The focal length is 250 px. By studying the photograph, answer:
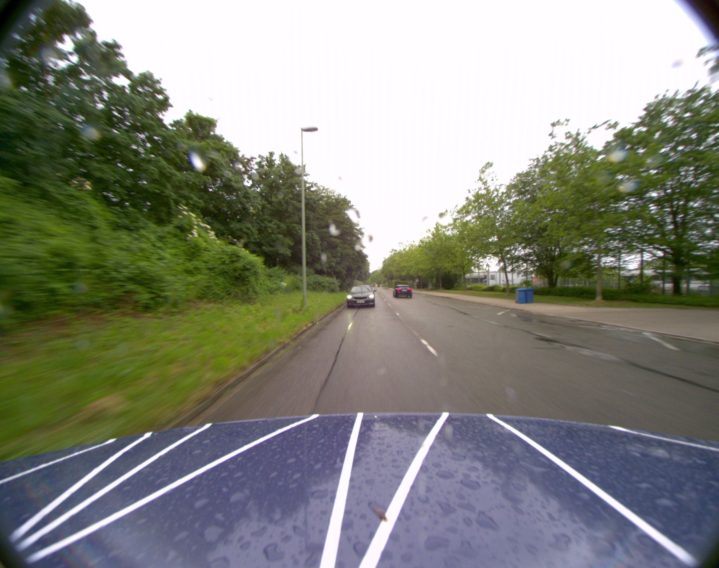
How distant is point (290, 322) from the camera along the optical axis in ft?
29.9

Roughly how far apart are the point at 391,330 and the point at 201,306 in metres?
7.86

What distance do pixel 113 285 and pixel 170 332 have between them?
259cm

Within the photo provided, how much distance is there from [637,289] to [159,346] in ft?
95.1

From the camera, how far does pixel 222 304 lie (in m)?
11.7

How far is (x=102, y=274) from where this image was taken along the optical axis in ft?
24.7

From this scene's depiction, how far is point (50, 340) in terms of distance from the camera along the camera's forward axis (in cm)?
501

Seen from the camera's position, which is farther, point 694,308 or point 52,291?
point 694,308

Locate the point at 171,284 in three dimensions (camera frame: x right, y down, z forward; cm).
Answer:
(-654, -7, 871)

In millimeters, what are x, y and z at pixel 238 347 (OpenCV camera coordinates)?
(-2658, 1322, 5469)

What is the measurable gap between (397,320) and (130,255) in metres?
10.8

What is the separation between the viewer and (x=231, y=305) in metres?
11.4

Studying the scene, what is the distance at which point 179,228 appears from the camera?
40.5 ft

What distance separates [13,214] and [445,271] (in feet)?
162

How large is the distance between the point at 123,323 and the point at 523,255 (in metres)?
30.9

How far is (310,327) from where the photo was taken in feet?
31.0

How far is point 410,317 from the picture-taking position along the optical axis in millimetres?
12035

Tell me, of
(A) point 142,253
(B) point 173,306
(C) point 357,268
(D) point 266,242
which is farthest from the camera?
(C) point 357,268

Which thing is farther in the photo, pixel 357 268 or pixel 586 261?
pixel 357 268

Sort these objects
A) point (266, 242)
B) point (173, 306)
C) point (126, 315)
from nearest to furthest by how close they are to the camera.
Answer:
1. point (126, 315)
2. point (173, 306)
3. point (266, 242)

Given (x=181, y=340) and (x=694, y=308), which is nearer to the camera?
(x=181, y=340)

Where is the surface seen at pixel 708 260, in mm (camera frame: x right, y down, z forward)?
(19327, -1444, 14056)

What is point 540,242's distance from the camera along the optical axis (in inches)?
765
